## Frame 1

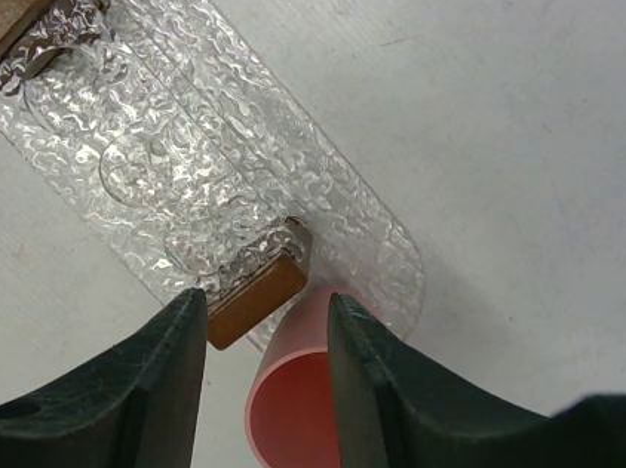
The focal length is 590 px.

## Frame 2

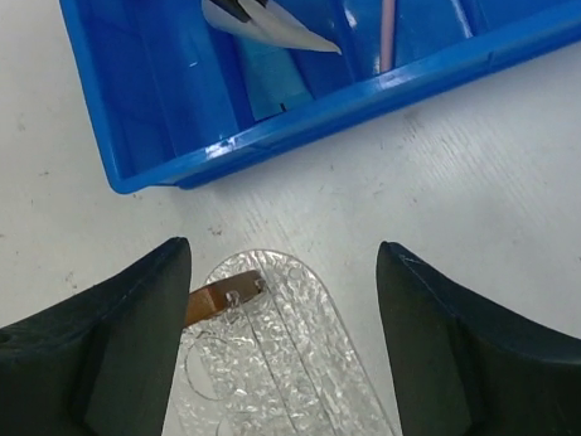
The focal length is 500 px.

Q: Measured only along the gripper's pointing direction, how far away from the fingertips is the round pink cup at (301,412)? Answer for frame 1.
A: 4.4 cm or so.
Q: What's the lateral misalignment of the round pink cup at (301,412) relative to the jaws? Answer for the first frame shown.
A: Estimate: 1.7 cm to the right.
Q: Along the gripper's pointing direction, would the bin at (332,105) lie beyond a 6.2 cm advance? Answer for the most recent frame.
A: yes
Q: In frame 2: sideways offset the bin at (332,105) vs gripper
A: About 2.6 cm to the right, I think.
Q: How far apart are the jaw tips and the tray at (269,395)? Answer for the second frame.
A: About 27.0 cm straight-line.
